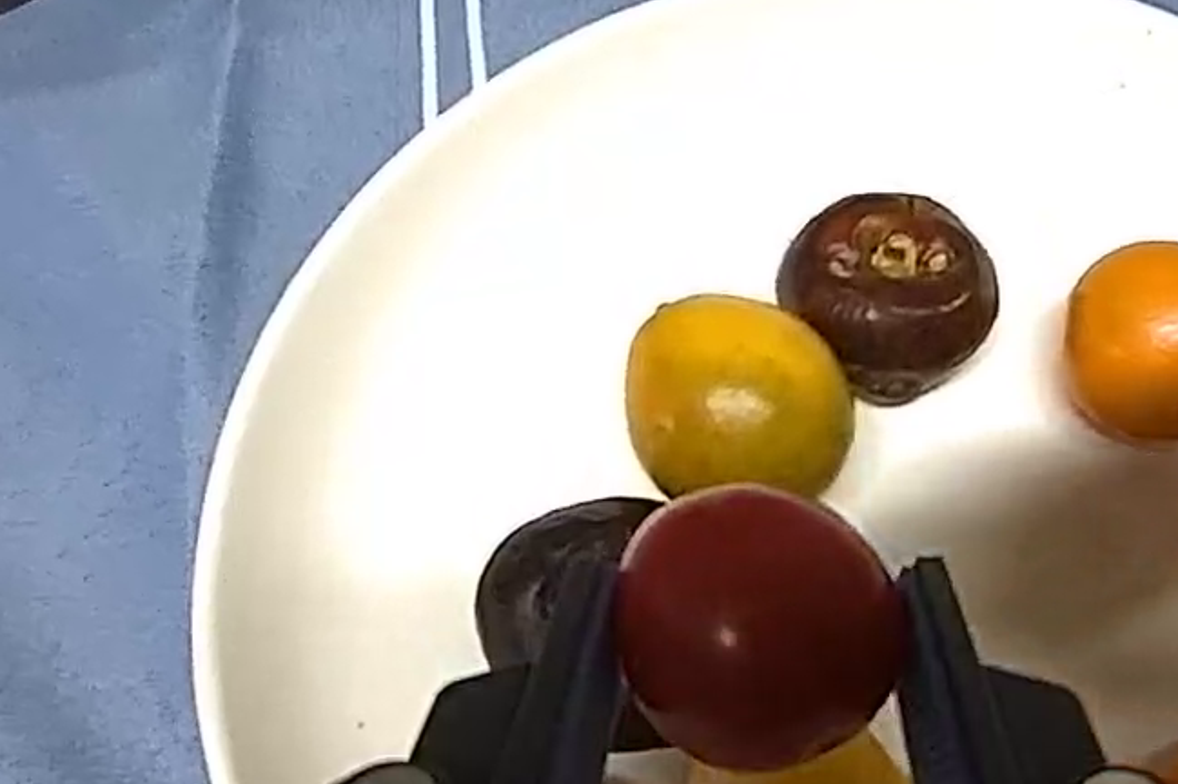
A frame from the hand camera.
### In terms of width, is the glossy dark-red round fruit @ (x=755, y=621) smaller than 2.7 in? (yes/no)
yes

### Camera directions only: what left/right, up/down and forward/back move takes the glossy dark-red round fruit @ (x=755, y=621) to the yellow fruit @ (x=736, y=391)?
left by 0.1 in, up by 0.7 in, forward by 3.0 in

